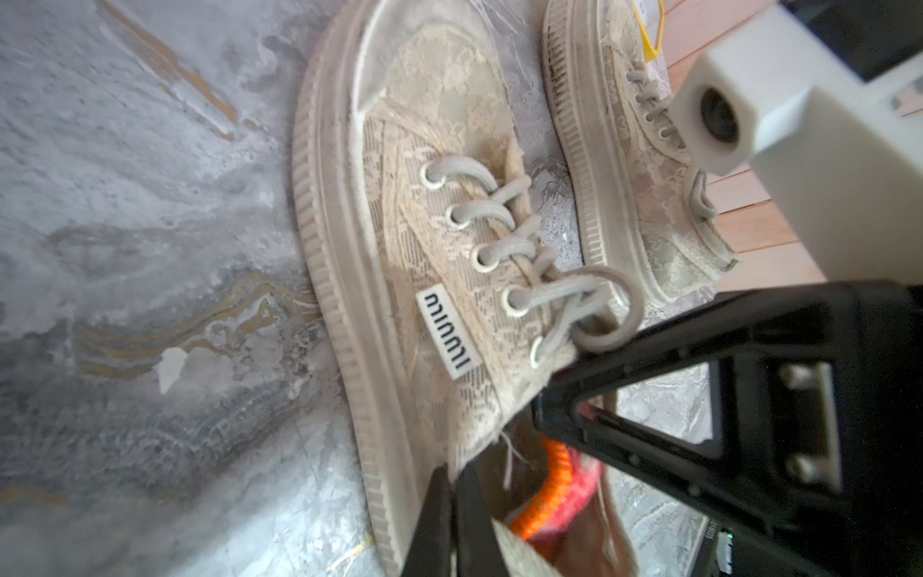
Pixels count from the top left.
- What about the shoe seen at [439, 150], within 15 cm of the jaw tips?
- Yes.
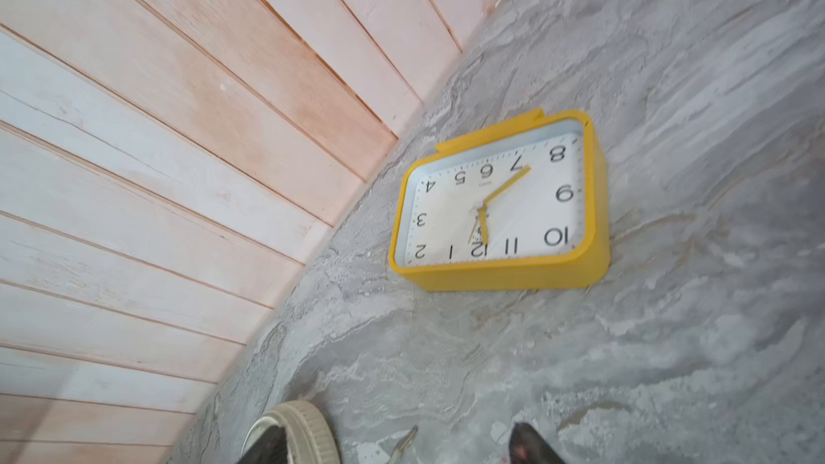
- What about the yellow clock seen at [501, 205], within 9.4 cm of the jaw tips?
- No.
